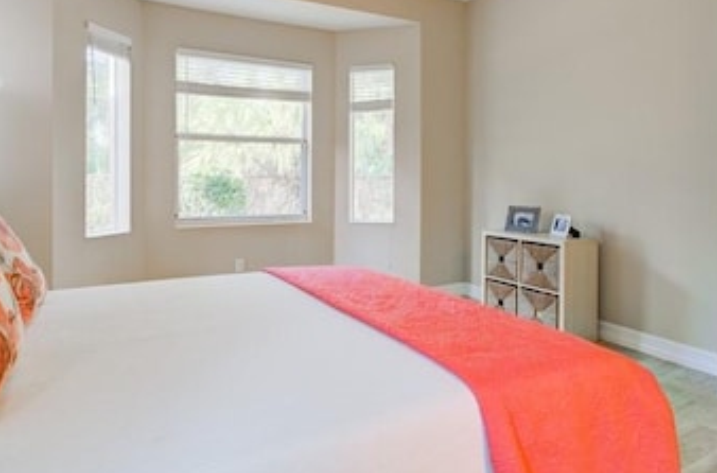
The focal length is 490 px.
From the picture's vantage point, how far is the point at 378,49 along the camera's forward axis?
433 centimetres

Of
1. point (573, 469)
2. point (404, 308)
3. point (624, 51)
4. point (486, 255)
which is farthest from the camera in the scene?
point (486, 255)

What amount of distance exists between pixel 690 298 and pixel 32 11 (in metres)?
4.27

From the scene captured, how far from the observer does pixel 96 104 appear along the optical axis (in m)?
3.34

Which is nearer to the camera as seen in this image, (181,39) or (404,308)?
(404,308)

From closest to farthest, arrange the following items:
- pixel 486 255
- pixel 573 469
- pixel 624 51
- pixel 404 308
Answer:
1. pixel 573 469
2. pixel 404 308
3. pixel 624 51
4. pixel 486 255

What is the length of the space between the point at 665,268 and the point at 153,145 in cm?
372

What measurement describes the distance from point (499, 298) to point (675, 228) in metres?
1.32

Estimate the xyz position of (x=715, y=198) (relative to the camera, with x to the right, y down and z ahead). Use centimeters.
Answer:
(203, -25, 290)

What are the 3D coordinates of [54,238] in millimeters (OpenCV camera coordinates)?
(-1865, -6, 2917)

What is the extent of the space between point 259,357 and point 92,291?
106 cm

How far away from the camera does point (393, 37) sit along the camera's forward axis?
428cm

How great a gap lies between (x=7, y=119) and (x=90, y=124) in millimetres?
643

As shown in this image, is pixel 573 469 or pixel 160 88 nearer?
pixel 573 469

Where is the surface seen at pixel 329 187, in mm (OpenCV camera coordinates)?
(-288, -499, 4629)

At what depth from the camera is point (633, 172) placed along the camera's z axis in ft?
10.8

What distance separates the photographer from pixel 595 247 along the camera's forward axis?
3510 mm

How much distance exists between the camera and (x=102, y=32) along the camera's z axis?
10.5 feet

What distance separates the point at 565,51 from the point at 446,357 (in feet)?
10.3

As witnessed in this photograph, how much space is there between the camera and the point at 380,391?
1.16m

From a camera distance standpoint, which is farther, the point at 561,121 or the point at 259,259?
the point at 259,259

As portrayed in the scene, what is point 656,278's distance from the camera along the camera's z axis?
3.26m

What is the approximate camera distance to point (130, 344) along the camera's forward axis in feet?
4.71
